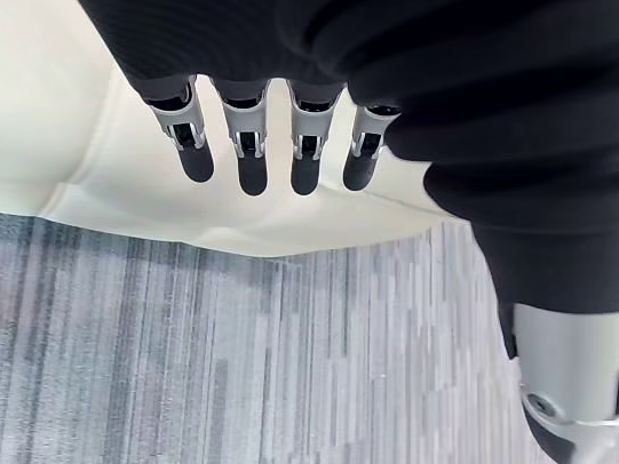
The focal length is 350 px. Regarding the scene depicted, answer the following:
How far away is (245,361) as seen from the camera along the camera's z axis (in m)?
0.71

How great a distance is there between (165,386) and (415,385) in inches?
29.98

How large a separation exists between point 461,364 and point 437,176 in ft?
4.63

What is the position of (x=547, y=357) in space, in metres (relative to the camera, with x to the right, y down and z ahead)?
(0.052, 0.028, 0.074)

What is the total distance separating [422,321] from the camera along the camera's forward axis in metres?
1.12

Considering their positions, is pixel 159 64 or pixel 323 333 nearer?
pixel 159 64

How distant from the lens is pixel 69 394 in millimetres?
511

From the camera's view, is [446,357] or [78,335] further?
[446,357]

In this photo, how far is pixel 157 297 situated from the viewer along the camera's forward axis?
0.62 metres

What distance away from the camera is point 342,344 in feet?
2.92

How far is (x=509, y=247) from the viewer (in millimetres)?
60

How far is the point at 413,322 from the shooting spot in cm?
108.5

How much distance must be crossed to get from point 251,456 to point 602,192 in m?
0.81

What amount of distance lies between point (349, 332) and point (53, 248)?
66.5 centimetres

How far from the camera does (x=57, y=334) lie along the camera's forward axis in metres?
0.51

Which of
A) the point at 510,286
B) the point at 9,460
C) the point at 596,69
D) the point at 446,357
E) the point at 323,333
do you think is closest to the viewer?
the point at 596,69

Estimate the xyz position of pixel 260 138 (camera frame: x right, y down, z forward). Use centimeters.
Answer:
(-2.2, -4.2, 15.7)

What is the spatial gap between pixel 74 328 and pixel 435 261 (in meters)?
1.07

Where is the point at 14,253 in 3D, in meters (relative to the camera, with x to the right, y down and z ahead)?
(-0.414, 0.030, 0.497)

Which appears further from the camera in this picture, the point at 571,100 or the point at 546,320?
the point at 546,320

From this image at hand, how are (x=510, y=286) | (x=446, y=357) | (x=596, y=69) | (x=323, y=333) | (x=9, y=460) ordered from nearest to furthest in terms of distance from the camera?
(x=596, y=69) → (x=510, y=286) → (x=9, y=460) → (x=323, y=333) → (x=446, y=357)

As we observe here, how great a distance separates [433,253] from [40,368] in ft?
3.64

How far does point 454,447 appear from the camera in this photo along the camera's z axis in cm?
115.3
